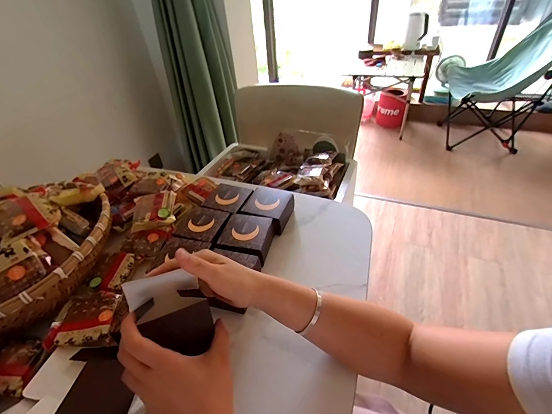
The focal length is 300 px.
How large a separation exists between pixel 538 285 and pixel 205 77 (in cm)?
165.2

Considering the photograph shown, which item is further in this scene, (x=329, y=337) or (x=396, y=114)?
(x=396, y=114)

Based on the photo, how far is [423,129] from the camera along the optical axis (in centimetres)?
206.8

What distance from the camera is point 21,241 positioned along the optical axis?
443mm

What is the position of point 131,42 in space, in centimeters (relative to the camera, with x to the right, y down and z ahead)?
(-66.5, -75.6, 139.3)

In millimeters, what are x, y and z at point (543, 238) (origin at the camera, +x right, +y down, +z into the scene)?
(1230, 144, 1413)

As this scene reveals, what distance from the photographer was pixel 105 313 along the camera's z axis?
0.466 metres

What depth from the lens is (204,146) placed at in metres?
1.437

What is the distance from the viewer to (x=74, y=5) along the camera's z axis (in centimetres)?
121.2

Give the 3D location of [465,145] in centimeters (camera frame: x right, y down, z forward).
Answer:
(117.8, -38.2, 190.8)

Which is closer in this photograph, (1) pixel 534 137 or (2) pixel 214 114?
(2) pixel 214 114

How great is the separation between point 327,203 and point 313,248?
0.417 ft

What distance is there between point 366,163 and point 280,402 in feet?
5.740

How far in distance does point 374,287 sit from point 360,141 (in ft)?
3.595

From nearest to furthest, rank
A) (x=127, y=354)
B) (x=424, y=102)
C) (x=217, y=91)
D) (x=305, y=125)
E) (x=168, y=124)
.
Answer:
(x=127, y=354)
(x=305, y=125)
(x=217, y=91)
(x=168, y=124)
(x=424, y=102)

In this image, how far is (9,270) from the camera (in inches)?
16.74

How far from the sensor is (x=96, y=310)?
0.473 metres

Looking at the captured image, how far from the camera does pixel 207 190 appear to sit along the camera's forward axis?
0.699 m

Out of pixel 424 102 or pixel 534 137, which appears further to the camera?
pixel 424 102

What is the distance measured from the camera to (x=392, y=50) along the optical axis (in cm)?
217.1

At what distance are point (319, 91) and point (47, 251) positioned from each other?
853mm

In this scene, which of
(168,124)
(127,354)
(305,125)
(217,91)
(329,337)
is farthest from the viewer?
(168,124)

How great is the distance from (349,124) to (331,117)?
0.073 meters
